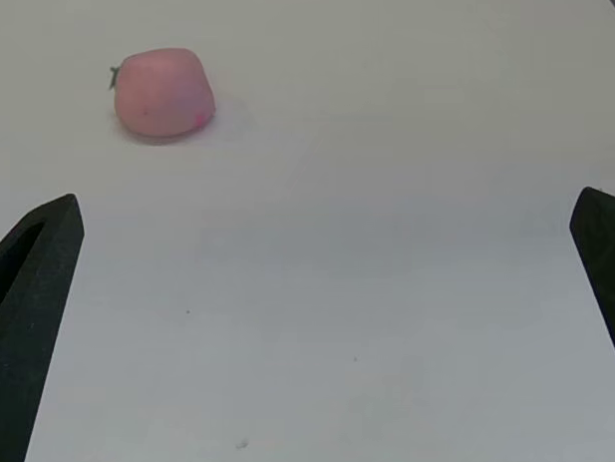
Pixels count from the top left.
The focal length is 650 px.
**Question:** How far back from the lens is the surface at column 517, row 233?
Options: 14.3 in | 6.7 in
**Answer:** 14.3 in

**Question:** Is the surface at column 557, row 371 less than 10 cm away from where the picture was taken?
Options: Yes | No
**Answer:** No

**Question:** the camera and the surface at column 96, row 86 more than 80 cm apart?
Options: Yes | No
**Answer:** No

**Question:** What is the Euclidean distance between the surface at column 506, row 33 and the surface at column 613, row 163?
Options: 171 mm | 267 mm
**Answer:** 171 mm

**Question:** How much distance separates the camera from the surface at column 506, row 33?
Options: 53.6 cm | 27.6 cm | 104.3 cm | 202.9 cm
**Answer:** 53.6 cm

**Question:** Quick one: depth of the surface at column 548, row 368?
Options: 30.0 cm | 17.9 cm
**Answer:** 30.0 cm

